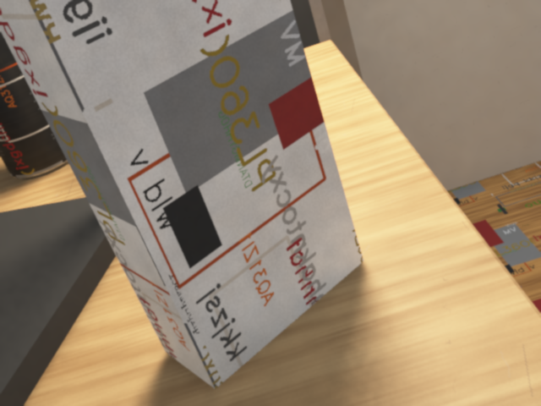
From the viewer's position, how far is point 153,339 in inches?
12.45

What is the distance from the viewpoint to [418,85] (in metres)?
1.68

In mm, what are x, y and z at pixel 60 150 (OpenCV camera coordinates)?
(-172, -43, 540)

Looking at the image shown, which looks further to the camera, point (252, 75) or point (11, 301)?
point (11, 301)

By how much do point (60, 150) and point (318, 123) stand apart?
32.4cm

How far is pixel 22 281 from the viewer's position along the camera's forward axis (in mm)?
370

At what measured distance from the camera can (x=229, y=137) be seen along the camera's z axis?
0.25 metres

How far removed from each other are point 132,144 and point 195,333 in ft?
0.27

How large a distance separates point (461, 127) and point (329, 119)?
1.36 m

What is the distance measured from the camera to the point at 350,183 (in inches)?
15.20

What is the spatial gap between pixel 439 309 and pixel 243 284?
83mm

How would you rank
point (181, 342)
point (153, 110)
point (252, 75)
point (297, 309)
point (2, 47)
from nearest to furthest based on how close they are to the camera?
1. point (153, 110)
2. point (252, 75)
3. point (181, 342)
4. point (297, 309)
5. point (2, 47)

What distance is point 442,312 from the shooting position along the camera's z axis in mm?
274

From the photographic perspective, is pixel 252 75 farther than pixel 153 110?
Yes

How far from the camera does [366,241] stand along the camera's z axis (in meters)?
0.33

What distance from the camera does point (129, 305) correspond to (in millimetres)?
347

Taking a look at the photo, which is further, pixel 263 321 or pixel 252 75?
pixel 263 321

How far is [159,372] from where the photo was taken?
29.5 centimetres

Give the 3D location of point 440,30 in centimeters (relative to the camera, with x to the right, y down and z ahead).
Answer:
(41.8, -42.2, 161.5)

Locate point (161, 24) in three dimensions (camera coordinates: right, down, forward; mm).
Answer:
(-37, -60, 223)

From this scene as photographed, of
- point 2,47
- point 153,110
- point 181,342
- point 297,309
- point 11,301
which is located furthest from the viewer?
point 2,47

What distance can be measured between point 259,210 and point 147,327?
99 mm
